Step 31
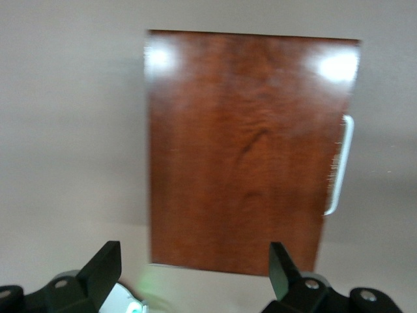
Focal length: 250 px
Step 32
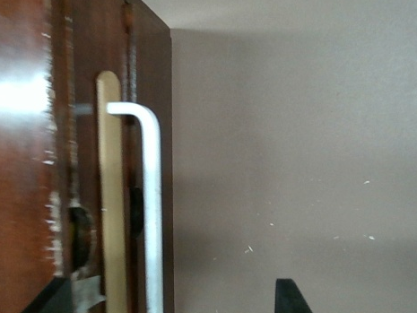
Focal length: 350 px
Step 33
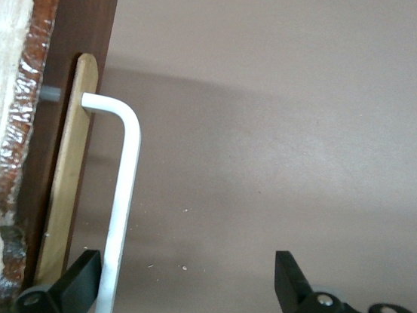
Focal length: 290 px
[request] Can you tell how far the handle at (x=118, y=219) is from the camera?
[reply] 141 mm.
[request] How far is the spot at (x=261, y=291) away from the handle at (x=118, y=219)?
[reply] 201 mm.
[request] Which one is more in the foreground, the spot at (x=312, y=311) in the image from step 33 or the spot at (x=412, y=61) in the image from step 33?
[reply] The spot at (x=312, y=311) in the image from step 33.
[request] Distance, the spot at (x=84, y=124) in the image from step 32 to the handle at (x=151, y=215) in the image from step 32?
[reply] 70 mm.
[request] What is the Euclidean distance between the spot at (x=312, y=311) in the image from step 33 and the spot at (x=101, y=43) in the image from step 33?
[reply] 174 mm.
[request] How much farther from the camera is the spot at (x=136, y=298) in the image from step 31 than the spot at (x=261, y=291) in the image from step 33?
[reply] 404 mm.
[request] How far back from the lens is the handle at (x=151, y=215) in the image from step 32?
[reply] 220 mm.
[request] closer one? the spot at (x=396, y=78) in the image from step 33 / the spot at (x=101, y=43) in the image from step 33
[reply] The spot at (x=101, y=43) in the image from step 33.
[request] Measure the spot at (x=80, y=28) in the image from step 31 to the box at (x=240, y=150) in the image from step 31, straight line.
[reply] 440 mm.
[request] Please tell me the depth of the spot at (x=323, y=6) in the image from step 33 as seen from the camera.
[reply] 321 mm.
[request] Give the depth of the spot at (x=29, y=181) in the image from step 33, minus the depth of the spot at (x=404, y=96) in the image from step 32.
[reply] -221 mm.
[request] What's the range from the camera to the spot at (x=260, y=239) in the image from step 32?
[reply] 367 mm.
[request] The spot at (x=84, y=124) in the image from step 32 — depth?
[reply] 199 mm.
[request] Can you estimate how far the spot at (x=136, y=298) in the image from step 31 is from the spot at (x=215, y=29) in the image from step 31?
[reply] 700 mm.
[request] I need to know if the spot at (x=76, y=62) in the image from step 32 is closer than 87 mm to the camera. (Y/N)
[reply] N.
